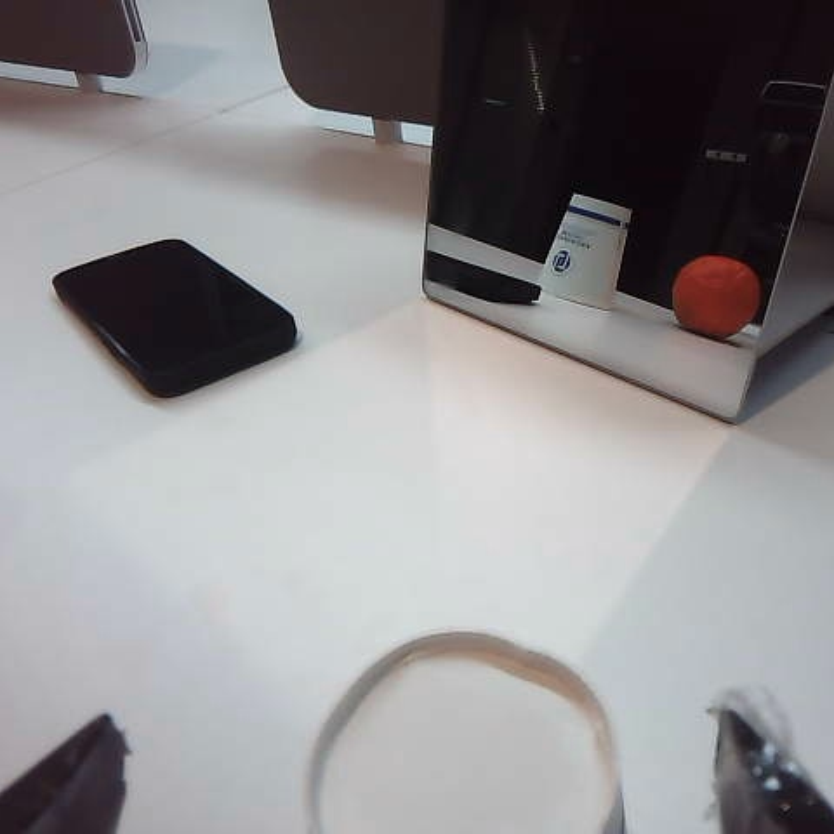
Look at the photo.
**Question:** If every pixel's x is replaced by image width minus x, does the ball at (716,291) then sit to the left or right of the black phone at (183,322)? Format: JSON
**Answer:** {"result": "left"}

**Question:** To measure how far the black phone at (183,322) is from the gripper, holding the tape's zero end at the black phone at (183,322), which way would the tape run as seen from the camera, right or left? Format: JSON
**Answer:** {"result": "right"}

